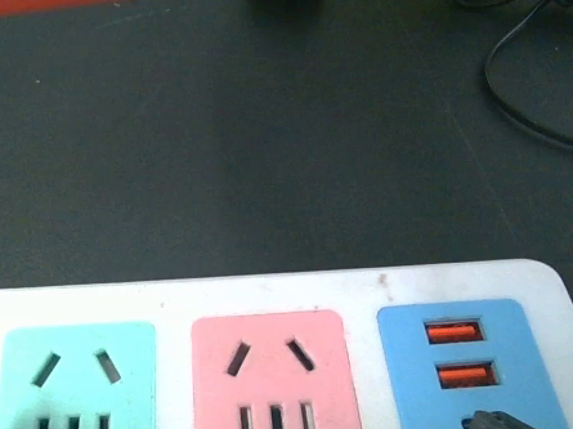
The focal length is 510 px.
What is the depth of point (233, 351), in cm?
11.1
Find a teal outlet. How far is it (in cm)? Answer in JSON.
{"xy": [75, 392], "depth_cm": 10.6}
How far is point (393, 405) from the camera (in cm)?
10.5
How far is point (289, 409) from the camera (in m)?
0.104
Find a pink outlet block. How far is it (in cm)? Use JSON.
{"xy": [276, 401], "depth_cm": 10.5}
